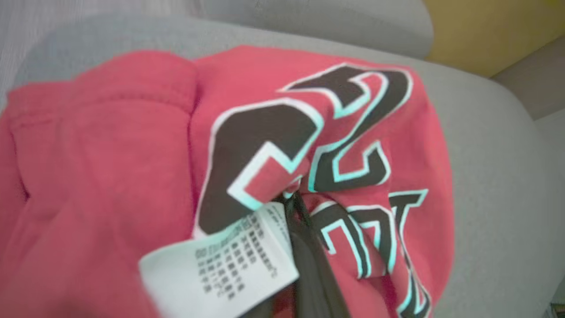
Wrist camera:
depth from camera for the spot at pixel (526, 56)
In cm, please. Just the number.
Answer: 61.2
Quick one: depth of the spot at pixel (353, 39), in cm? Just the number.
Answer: 48.0
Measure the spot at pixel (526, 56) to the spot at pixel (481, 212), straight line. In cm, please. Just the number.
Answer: 63.7
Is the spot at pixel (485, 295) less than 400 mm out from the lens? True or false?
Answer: true
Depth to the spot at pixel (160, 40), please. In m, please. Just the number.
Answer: 0.232
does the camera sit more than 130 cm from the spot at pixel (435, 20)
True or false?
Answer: false
